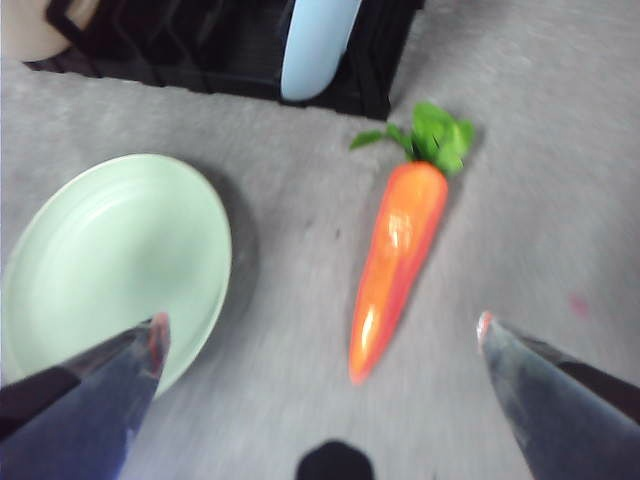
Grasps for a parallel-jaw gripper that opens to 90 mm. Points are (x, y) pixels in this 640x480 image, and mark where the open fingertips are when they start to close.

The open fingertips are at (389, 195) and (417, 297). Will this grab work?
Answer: No

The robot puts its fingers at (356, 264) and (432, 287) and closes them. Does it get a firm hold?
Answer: Yes

